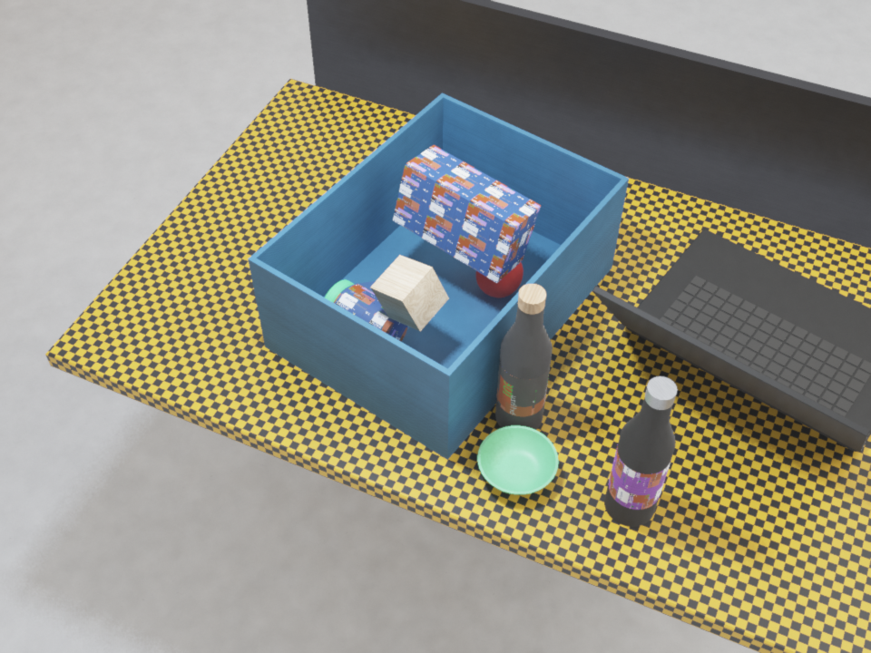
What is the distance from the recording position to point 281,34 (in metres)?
3.206

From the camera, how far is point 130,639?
196.5 centimetres

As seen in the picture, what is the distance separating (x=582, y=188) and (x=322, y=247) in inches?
14.13

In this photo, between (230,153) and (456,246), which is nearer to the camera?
(456,246)

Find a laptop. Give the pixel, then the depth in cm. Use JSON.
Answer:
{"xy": [762, 335], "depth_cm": 139.8}

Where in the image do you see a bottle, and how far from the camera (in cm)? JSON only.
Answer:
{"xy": [642, 457], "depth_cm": 112.0}

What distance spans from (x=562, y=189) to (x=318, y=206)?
13.52 inches

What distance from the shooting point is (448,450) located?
1272 mm

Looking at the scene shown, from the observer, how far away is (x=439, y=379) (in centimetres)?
117.3

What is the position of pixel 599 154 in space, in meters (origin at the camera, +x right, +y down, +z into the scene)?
(0.270, -0.284, 1.732)

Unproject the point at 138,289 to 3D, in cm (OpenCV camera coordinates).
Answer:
(-41.5, -5.1, 146.5)

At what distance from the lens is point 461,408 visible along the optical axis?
1239 mm

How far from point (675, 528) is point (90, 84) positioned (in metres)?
2.415

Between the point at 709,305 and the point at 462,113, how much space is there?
43.3cm

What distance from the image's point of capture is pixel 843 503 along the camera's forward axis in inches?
49.11

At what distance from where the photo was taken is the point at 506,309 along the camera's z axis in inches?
47.94

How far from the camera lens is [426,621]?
78.33 inches

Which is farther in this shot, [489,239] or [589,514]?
[489,239]

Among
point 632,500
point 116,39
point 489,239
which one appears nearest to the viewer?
point 632,500
